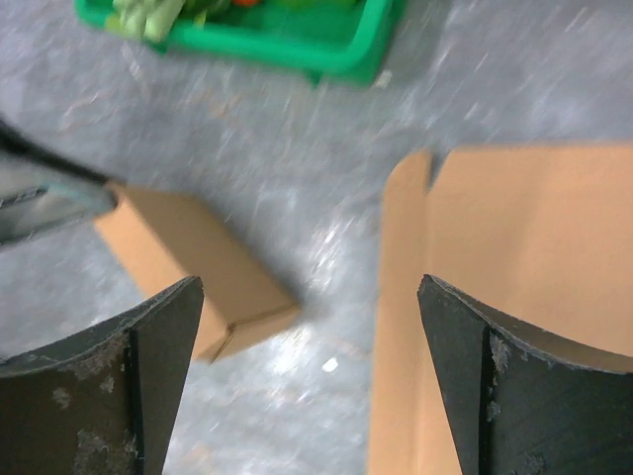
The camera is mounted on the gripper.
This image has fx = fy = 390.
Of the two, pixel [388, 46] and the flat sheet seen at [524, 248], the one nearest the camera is the flat sheet seen at [524, 248].
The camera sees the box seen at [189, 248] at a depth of 0.24 m.
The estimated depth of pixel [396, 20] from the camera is 0.27 m.
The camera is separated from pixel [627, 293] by 0.21 m.
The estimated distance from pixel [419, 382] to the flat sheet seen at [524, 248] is 0.11 m.
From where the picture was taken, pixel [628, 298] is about 0.21 m away.
